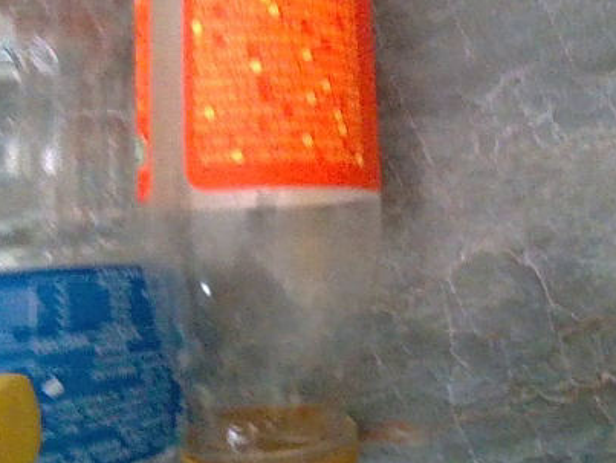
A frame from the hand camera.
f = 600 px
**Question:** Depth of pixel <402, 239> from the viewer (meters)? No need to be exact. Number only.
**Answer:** 0.16

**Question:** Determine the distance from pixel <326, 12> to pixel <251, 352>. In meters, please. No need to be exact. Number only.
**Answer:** 0.07

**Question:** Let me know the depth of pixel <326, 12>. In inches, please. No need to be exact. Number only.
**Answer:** 5

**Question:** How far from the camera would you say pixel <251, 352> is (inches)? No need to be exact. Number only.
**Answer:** 5

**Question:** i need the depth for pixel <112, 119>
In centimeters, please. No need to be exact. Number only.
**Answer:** 15

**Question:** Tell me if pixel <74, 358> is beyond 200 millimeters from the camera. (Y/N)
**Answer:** N.

